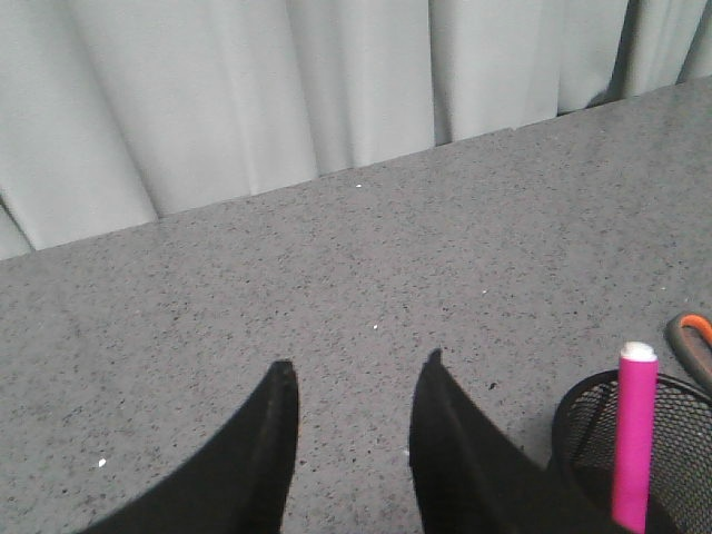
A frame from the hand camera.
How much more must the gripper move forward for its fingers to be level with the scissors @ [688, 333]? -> Around 24.5 centimetres.
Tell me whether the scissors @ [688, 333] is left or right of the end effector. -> Right.
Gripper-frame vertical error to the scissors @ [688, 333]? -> Down by 12.4 centimetres.
